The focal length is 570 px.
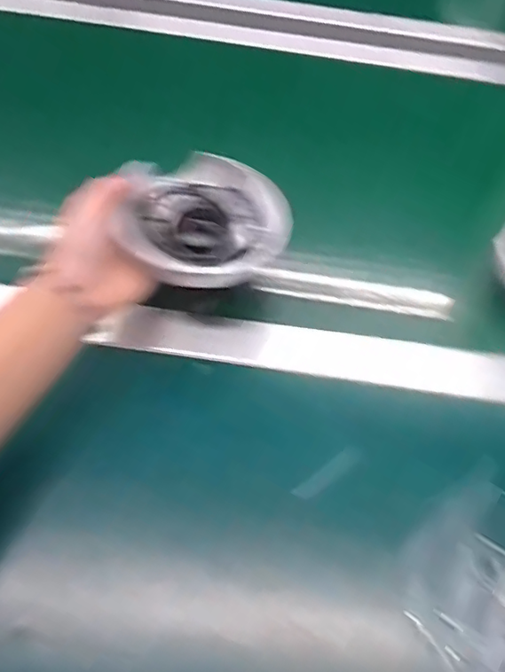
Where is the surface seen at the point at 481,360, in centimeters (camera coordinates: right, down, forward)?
(18.6, 2.0, 44.0)

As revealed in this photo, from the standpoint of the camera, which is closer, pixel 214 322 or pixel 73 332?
pixel 73 332

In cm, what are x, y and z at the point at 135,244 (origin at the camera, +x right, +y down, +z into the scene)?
(-7.9, -6.4, 40.4)

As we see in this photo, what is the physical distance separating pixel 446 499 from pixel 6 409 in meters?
0.276

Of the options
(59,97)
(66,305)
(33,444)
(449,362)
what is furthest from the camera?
(59,97)

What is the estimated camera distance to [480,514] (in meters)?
0.356

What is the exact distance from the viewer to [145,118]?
98.8 cm

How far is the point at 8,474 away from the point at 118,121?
0.732 m

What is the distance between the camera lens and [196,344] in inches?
18.37

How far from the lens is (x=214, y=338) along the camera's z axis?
46.8 centimetres

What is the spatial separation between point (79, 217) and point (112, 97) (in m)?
0.650

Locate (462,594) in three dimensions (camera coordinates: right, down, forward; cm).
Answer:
(12.7, 15.6, 32.9)

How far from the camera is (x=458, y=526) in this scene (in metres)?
0.350

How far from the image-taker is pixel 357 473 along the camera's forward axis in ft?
1.210

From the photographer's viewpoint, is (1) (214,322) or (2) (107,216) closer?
(2) (107,216)

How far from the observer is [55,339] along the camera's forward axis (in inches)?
14.30

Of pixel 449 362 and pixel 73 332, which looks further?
pixel 449 362

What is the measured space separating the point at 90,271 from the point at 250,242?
11.0cm

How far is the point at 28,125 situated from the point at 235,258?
707 mm

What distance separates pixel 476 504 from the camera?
1.172 ft

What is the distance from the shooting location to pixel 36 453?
0.404 metres

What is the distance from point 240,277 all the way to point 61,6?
643 millimetres

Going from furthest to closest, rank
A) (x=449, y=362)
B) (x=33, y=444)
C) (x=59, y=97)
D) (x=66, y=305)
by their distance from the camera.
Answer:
1. (x=59, y=97)
2. (x=449, y=362)
3. (x=33, y=444)
4. (x=66, y=305)
